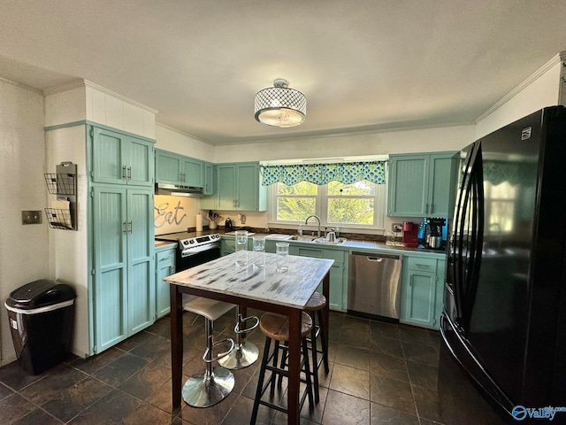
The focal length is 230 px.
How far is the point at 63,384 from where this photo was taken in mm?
1764

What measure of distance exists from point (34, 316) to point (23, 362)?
0.42 m

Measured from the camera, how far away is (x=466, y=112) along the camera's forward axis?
2500 mm

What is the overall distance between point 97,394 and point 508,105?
164 inches

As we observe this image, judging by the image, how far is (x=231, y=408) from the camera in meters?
1.58

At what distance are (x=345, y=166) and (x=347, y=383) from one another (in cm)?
262

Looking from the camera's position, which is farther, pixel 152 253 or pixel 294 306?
pixel 152 253

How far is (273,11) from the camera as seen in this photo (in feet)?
3.86

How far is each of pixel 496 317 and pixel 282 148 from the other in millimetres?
3264

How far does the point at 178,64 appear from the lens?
1.66 metres

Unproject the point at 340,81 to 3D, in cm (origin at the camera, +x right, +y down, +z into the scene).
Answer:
(48, -108, 187)

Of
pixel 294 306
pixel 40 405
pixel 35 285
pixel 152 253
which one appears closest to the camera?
pixel 294 306

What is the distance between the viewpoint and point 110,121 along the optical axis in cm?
215

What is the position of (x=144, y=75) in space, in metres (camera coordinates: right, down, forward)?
(-1.12, -1.10, 1.83)

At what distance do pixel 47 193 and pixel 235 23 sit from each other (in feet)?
7.70

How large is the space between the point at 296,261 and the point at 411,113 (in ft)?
6.97

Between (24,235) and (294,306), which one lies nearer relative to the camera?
(294,306)

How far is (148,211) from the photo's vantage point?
2557mm

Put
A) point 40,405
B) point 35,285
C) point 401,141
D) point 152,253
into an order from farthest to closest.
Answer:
point 401,141, point 152,253, point 35,285, point 40,405

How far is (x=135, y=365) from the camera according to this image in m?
1.99

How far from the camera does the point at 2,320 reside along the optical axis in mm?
1935

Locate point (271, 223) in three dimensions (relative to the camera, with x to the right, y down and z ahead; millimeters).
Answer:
(-198, 198, 4055)

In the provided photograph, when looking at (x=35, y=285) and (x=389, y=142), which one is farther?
(x=389, y=142)
